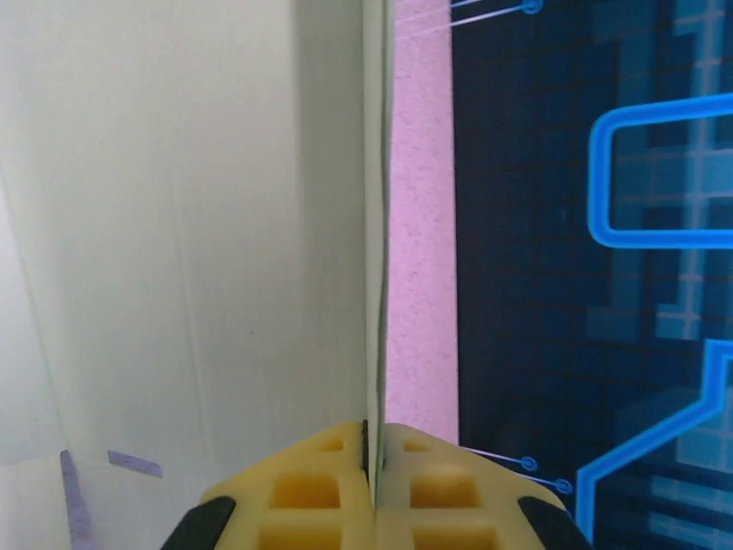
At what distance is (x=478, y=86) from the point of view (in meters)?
0.480

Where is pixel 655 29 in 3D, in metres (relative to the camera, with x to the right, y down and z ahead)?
(0.256, -0.223, 0.395)

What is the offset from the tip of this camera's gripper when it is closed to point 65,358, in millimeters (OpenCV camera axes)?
(-122, -3, 83)

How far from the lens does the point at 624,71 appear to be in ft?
1.351

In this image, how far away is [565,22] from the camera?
0.429 meters

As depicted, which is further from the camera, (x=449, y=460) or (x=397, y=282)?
(x=397, y=282)

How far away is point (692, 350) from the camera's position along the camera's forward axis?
0.425 meters

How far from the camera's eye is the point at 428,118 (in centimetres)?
44.7

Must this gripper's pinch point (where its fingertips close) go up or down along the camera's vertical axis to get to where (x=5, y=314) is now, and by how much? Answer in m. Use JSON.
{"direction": "up", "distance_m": 0.022}

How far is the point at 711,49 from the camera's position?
1.241 feet

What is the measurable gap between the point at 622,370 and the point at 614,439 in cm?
7.8

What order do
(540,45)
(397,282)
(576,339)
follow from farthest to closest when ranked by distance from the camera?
(576,339) > (540,45) > (397,282)

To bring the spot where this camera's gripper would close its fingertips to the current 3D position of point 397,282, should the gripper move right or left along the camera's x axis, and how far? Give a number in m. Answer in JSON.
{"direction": "right", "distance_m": 0.026}

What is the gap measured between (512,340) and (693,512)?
242 millimetres

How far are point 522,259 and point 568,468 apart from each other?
9.62 inches

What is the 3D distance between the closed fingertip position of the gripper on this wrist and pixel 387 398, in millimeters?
317

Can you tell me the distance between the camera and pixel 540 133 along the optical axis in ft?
1.503

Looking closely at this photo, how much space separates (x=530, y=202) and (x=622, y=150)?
96 millimetres

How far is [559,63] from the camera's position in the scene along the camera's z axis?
43.8cm

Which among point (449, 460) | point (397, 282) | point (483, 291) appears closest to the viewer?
point (449, 460)

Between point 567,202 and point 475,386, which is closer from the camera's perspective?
point 567,202

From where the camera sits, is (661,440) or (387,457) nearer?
(387,457)

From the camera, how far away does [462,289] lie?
532 millimetres

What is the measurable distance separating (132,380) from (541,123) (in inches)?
17.25

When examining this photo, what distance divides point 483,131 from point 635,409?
333 millimetres

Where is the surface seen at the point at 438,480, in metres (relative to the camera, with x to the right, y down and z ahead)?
(0.011, 0.032, 0.070)

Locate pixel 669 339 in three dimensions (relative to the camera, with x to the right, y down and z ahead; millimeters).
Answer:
(294, 59, 433)
